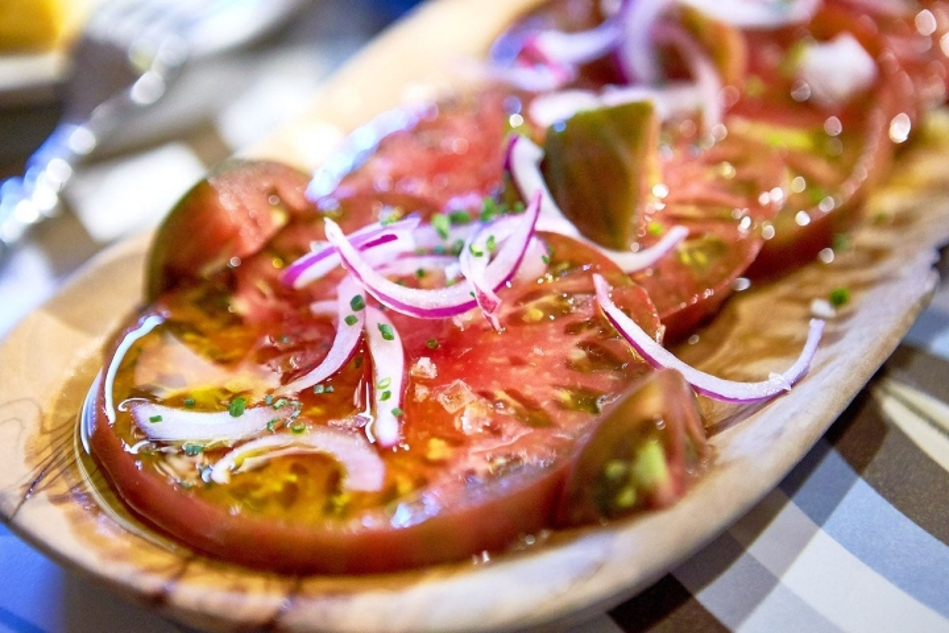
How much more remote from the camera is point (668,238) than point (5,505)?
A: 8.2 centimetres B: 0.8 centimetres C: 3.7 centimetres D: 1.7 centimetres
C
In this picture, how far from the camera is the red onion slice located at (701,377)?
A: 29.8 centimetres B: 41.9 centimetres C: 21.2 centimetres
C
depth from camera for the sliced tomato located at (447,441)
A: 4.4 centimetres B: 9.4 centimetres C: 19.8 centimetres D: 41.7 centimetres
C
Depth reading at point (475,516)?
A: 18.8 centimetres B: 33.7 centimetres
A
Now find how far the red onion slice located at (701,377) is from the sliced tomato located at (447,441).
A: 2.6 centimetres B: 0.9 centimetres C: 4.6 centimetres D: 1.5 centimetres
C
